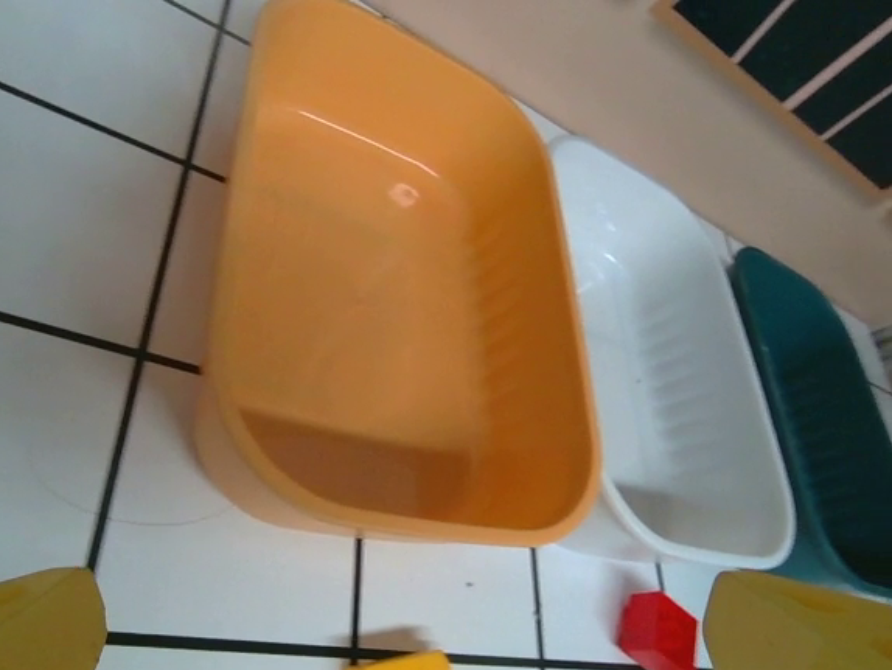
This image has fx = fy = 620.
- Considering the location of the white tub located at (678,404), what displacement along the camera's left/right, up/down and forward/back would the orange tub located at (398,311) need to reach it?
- 18.6 cm right, 5.2 cm down, 9.4 cm forward
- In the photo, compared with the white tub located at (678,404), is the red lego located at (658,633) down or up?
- down
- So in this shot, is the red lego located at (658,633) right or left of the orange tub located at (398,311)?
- right
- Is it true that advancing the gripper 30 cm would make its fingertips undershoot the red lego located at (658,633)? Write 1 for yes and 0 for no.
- 0
